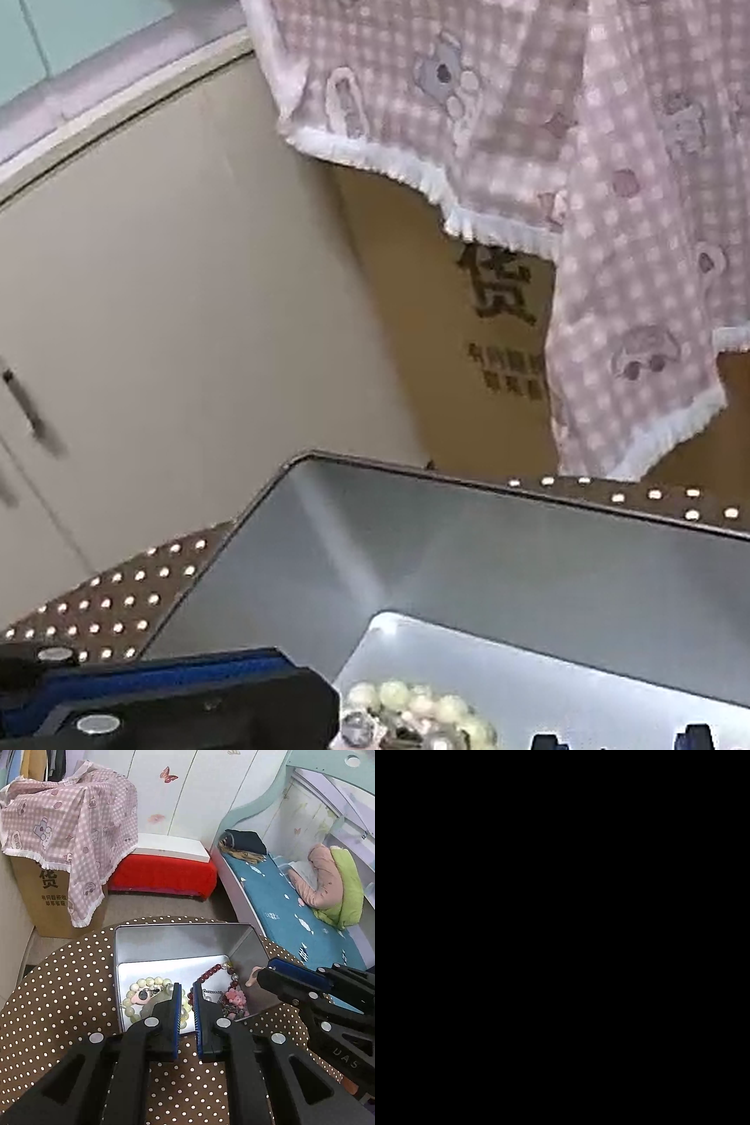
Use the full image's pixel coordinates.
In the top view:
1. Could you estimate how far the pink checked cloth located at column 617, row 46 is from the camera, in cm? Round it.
Looks like 66 centimetres.
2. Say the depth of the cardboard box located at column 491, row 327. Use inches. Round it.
That's 40 inches.
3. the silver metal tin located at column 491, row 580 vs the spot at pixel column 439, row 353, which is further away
The spot at pixel column 439, row 353 is farther.
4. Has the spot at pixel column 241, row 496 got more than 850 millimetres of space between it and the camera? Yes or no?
yes
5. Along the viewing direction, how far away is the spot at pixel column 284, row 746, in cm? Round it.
It's about 15 centimetres away.
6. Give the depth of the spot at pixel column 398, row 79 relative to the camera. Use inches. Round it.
It's roughly 34 inches from the lens.
